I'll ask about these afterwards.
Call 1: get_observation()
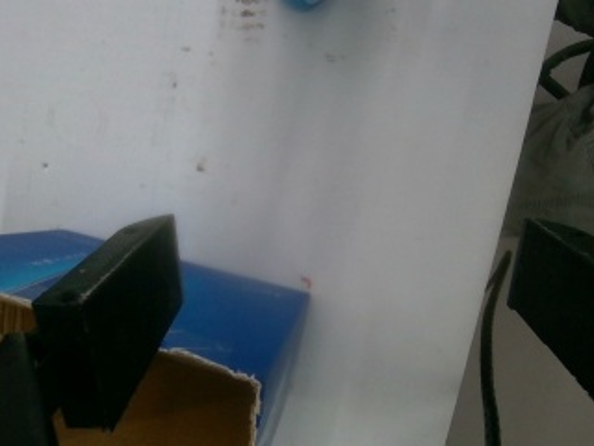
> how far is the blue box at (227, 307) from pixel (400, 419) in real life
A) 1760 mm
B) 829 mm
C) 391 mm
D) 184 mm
D)
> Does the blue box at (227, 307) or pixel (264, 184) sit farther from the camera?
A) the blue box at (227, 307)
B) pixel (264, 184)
B)
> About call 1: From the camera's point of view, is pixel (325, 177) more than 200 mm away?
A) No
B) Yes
B)
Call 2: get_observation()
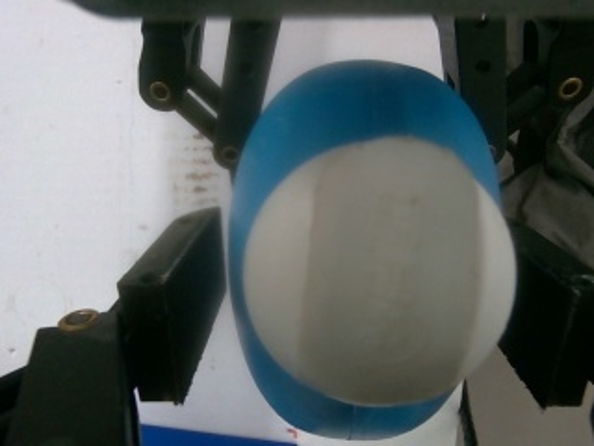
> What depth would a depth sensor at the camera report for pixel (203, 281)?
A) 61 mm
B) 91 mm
B)
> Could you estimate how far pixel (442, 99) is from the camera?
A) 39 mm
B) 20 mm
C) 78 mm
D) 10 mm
C)
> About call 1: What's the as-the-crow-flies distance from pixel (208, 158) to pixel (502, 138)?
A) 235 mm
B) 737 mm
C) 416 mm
A)
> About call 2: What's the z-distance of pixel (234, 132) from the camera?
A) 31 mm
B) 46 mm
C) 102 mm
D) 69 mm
C)
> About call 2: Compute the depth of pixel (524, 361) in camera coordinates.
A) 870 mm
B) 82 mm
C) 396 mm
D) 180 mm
B)
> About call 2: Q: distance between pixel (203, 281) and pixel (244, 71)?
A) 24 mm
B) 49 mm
B)
